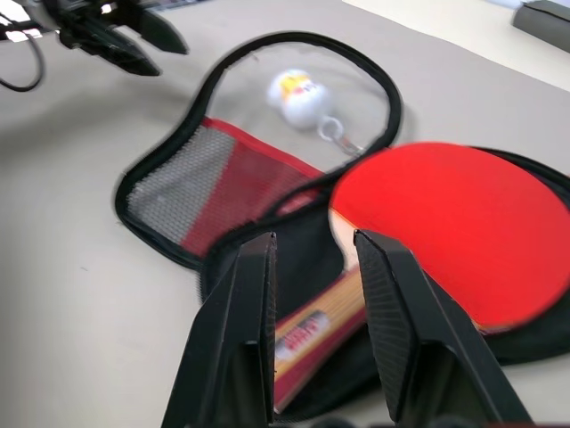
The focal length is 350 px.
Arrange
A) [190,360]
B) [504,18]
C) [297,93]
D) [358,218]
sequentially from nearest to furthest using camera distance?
[190,360] → [358,218] → [297,93] → [504,18]

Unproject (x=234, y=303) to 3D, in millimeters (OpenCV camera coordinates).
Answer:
(-9, 17, 68)

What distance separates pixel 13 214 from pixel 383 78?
351 millimetres

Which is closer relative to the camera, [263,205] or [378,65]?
[263,205]

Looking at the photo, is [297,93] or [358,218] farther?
[297,93]

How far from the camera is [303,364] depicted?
0.158m

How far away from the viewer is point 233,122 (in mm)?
340

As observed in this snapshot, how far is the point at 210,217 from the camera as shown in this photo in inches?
10.07

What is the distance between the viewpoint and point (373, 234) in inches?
3.62

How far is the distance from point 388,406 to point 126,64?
0.350 metres

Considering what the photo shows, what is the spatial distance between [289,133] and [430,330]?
0.914 ft

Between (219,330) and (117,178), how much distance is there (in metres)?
0.268

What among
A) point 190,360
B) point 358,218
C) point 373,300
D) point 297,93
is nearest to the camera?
point 190,360

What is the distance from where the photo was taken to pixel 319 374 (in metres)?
0.166

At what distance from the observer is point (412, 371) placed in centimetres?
6.4

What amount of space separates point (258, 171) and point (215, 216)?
0.175 feet

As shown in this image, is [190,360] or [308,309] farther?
[308,309]

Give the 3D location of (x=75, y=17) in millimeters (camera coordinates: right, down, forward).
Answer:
(-170, -163, 289)

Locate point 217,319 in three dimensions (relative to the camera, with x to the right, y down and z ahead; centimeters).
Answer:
(-1.2, 2.0, 6.6)

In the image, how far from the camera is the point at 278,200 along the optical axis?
25.9 centimetres

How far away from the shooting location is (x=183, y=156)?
0.300 metres

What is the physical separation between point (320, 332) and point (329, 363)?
17 millimetres

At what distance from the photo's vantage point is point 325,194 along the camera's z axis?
25.8 centimetres
